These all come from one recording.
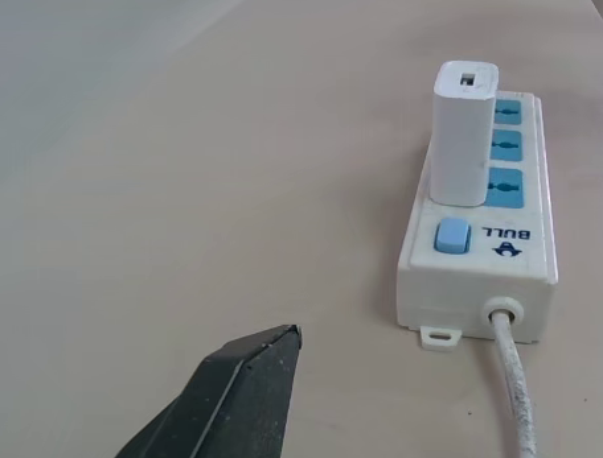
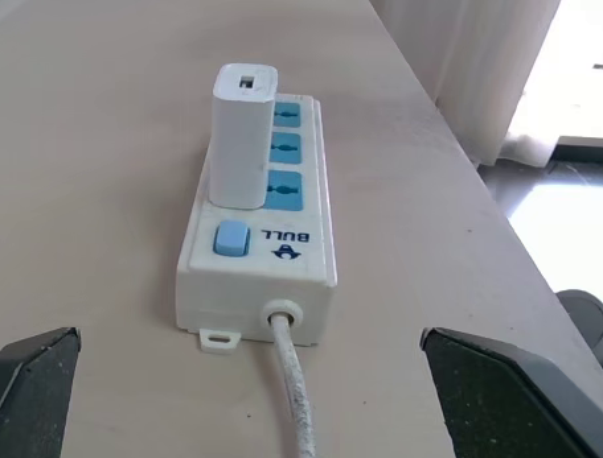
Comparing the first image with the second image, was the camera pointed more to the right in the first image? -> no
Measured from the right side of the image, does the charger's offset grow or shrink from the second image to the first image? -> shrink
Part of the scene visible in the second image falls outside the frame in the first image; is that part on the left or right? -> right
